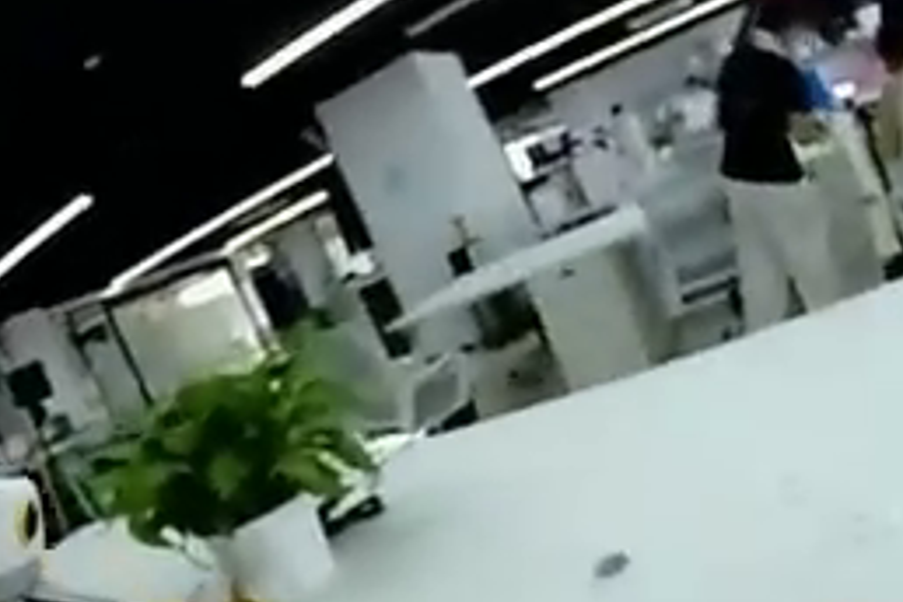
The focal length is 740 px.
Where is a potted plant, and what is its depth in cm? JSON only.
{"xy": [229, 467], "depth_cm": 83.3}
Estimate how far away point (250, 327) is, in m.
5.757
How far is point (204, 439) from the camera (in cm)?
87.8
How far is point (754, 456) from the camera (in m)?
0.722
